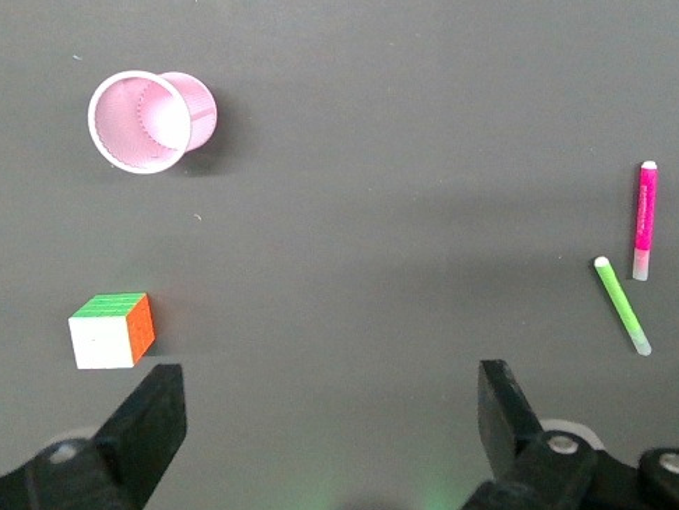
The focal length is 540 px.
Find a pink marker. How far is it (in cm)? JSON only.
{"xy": [650, 169], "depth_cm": 56.8}
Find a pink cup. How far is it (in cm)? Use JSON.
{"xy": [147, 119], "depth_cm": 54.9}
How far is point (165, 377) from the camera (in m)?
0.145
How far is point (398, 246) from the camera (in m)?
0.600
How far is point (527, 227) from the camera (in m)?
0.593
